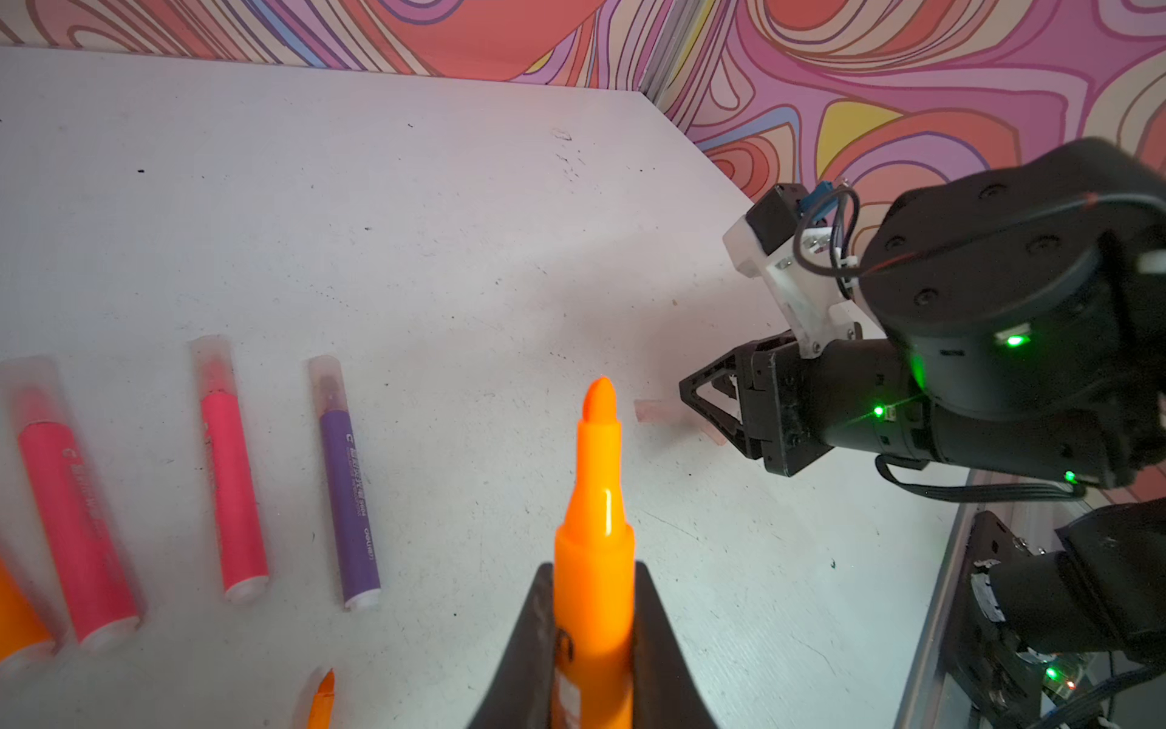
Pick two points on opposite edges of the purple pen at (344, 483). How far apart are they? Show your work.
Actual span ≈ 13.7 cm
Edge pixels: (325, 356), (364, 606)
Span in the image = √((364 − 325)² + (606 − 356)²) = 253 px
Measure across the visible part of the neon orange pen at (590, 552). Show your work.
Actual span ≈ 1.4 cm
Edge pixels: (554, 552), (634, 553)
Span in the image = √((634 − 554)² + (553 − 552)²) = 80 px
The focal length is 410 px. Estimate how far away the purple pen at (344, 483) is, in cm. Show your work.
Depth = focal length × actual span / span in the image = 410 × 13.7 / 253 = 22.2 cm
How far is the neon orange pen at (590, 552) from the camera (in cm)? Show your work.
Depth = focal length × actual span / span in the image = 410 × 1.4 / 80 = 7.2 cm
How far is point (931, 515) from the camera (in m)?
0.383
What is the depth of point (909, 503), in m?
0.381
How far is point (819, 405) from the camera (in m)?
0.223
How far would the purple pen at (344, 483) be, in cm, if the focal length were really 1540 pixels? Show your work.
Depth = focal length × actual span / span in the image = 1540 × 13.7 / 253 = 83.4 cm
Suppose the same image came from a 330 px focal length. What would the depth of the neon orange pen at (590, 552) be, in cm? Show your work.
Depth = focal length × actual span / span in the image = 330 × 1.4 / 80 = 5.8 cm
